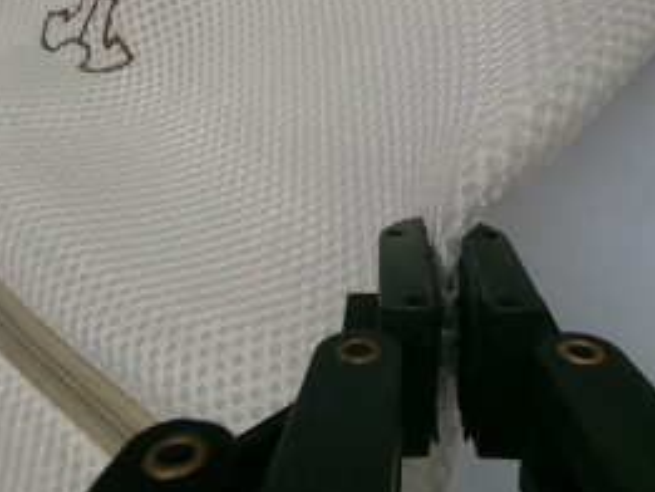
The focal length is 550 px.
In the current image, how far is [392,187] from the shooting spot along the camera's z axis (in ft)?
0.499

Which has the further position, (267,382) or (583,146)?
(583,146)

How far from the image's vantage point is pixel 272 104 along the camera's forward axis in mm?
188

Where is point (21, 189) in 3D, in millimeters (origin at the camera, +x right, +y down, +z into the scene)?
(-103, -19, 198)

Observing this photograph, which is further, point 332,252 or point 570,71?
point 332,252

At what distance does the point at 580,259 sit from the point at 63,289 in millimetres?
158

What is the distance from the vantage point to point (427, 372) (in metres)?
0.078

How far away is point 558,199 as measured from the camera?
0.580ft

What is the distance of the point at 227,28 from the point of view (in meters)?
0.202

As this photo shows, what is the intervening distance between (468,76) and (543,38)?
1.02 inches

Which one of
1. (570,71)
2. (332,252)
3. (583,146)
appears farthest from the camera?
(583,146)

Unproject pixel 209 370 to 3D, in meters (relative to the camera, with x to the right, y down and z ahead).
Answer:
(-0.027, 0.029, 0.131)

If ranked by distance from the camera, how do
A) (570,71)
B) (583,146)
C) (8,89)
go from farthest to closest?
(8,89)
(583,146)
(570,71)

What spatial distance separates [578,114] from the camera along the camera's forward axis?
10.7 cm

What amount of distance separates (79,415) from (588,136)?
180 millimetres

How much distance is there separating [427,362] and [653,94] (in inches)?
6.75

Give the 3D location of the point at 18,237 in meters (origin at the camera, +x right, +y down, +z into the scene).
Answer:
(-0.098, -0.003, 0.186)

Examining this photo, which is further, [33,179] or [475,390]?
[33,179]

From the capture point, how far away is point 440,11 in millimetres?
164

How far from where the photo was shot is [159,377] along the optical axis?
5.32 inches

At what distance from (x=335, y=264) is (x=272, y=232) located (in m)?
0.029

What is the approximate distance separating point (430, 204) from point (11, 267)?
137 mm

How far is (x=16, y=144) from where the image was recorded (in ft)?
0.695
